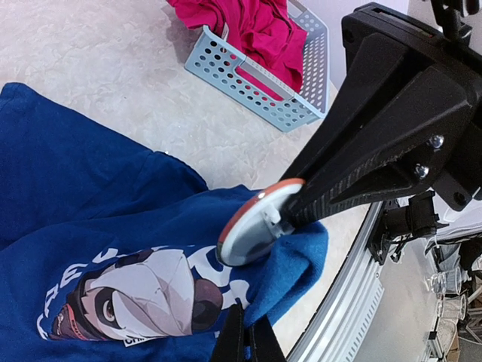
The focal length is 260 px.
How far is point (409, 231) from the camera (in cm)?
46.2
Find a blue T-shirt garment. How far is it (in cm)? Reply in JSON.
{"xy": [114, 277], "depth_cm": 12.4}
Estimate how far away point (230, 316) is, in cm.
8.4
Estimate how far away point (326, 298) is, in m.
0.370
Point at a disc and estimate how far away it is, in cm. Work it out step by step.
Position in the image: (248, 237)
Edge pixels: (220, 261), (303, 184)
Size in pixels = sqrt((303 - 220)**2 + (261 - 184)**2) = 113 px
Physical size ~ 3.8 cm
Distance from the camera = focal length * physical size / size in pixels = 260 * 3.8 / 113 = 8.7 cm
